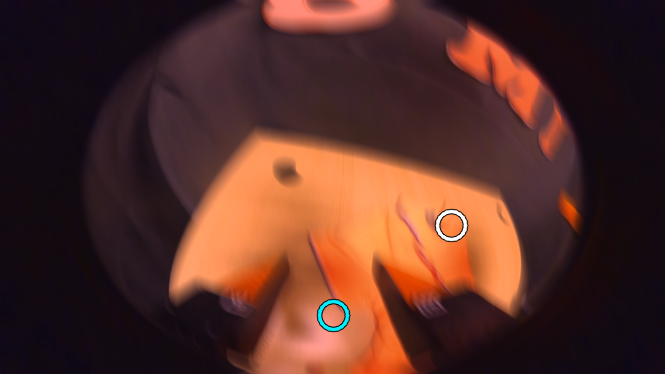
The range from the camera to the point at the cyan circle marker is 18.3 cm.
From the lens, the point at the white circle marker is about 33.5 cm away.
